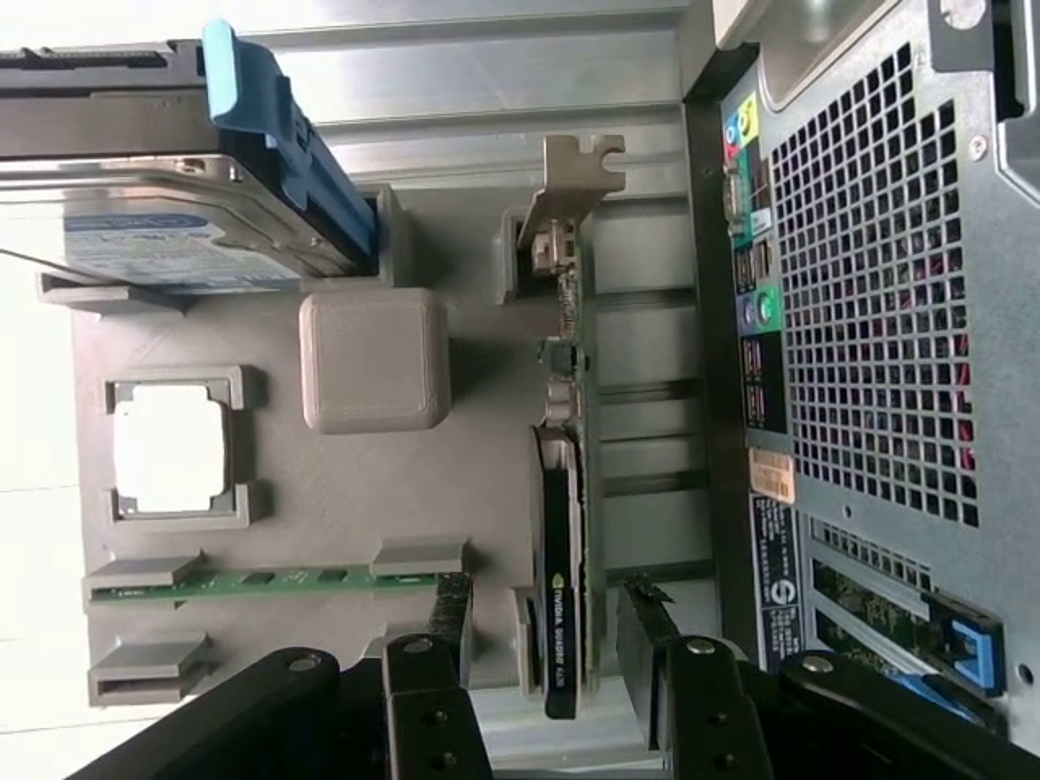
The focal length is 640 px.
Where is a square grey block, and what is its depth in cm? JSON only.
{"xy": [374, 345], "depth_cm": 12.8}
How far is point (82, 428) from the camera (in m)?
0.263
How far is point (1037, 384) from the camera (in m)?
0.117
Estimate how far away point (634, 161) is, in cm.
27.4
